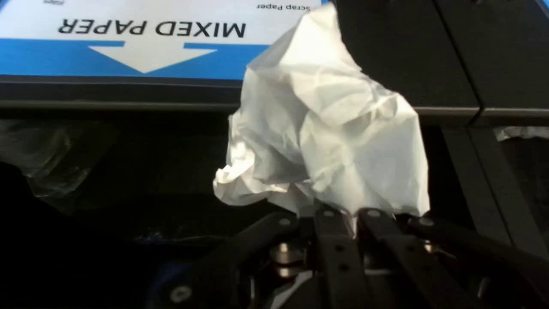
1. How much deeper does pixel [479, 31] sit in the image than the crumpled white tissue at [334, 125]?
Roughly 13.6 centimeters.
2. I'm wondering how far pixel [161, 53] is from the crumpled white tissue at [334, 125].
Roughly 16.8 centimeters.
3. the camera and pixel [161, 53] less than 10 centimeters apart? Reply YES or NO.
NO.
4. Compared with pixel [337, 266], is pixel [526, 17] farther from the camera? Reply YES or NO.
YES.
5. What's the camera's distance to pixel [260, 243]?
Roughly 10.5 centimeters.
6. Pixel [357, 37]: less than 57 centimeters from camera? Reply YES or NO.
YES.
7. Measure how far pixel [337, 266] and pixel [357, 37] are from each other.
Roughly 21.7 centimeters.
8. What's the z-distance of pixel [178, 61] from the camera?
Roughly 23.4 centimeters.
